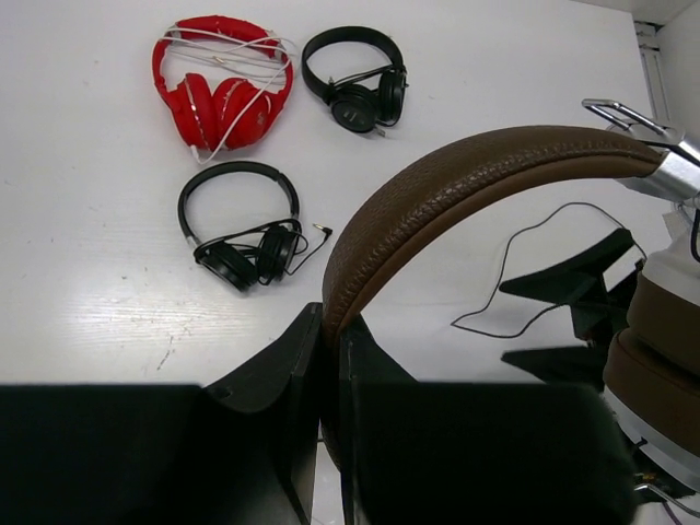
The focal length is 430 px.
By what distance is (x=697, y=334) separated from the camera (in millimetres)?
145

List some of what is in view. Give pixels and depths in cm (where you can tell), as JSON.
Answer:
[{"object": "thin dark cable", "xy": [502, 269]}, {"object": "band", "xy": [481, 175]}, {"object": "cups", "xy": [662, 317], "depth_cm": 15.5}]

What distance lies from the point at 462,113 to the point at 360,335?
25.71 inches

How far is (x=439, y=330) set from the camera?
0.595 metres

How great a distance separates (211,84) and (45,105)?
0.201m

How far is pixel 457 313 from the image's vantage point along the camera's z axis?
60.8cm

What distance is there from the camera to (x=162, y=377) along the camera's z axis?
0.495m

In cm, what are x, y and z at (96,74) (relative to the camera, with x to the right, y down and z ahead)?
(-32.6, -24.6, 54.6)

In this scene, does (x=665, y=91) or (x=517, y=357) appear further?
(x=665, y=91)

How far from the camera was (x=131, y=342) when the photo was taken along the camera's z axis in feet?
1.622

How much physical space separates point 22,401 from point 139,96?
0.621m

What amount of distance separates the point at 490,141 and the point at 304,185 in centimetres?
49.4

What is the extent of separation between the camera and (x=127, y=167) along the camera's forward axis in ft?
1.746

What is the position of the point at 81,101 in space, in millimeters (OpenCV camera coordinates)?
(-338, -208, 535)

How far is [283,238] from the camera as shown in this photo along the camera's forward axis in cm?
49.8

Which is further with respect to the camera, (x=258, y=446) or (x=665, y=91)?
(x=665, y=91)

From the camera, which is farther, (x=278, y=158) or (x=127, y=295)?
(x=278, y=158)

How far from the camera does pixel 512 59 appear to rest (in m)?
0.732
